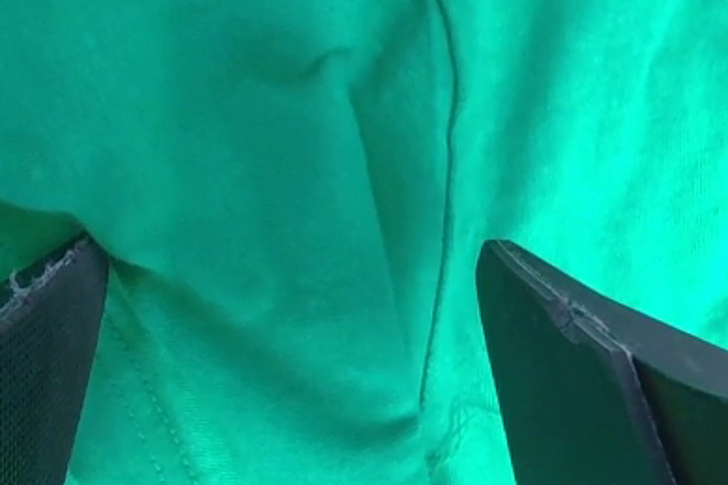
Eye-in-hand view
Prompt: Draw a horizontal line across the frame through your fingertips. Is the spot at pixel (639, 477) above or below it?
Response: In the frame, the spot at pixel (639, 477) is below the fingertips.

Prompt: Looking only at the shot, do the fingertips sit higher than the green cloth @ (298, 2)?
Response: No.

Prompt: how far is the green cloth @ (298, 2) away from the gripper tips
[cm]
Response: 4.9 centimeters, roughly.

